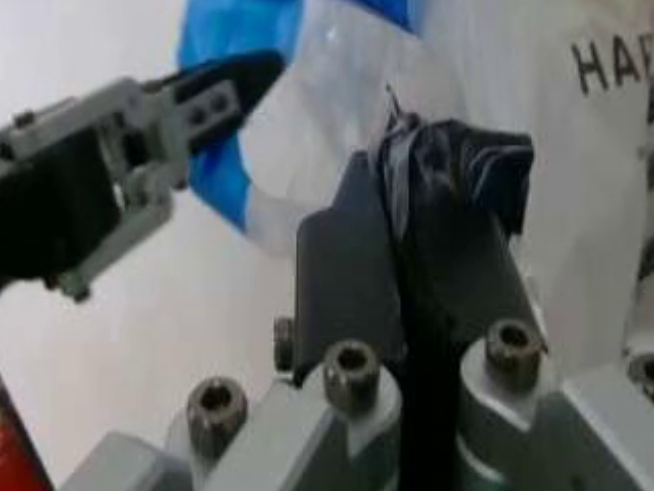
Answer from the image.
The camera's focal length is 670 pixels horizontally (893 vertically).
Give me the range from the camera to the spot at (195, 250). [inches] roughly 23 inches
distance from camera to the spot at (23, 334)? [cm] roughly 80 centimetres
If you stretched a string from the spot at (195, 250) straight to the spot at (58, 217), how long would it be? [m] roughly 0.41 metres
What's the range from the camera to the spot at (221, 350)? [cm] roughly 61 centimetres
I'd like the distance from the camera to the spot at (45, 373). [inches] roughly 31 inches
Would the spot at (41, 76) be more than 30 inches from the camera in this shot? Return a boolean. false
